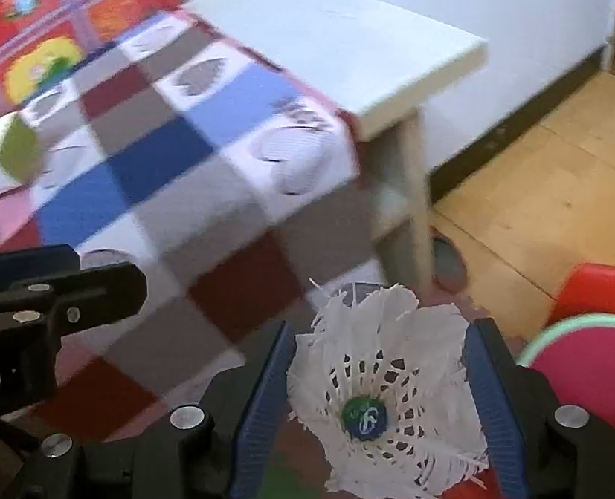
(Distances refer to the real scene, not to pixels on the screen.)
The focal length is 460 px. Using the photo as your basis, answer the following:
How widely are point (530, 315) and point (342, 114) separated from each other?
843 millimetres

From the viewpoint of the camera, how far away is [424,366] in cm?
13.4

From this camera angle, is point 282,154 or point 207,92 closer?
point 282,154

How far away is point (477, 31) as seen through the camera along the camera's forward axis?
0.908 m

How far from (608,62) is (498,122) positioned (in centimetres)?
68.1

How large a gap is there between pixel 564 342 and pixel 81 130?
1.793ft

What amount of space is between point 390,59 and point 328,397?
0.284m

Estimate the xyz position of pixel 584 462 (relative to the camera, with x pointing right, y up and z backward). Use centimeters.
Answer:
(4.3, -3.7, -5.9)

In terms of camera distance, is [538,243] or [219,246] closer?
[219,246]

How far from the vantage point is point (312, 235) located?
0.328m

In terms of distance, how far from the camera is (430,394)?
0.132 meters

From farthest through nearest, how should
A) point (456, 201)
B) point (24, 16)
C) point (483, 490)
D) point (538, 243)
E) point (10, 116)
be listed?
point (456, 201), point (538, 243), point (483, 490), point (24, 16), point (10, 116)

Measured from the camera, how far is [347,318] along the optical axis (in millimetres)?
137

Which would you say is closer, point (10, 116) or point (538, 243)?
point (10, 116)

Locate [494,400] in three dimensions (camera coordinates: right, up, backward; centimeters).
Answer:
(3.9, -3.4, -8.9)

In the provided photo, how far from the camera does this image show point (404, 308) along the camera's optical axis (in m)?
0.137

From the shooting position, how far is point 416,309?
137 mm

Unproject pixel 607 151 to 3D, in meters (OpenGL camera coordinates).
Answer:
(0.913, 0.294, -1.160)

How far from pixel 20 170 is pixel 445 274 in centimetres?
91.3

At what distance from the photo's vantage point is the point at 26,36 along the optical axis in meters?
0.451

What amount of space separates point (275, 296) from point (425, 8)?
716mm

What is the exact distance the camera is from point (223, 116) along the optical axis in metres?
0.331

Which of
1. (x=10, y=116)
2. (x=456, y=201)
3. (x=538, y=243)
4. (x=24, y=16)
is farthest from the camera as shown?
(x=456, y=201)
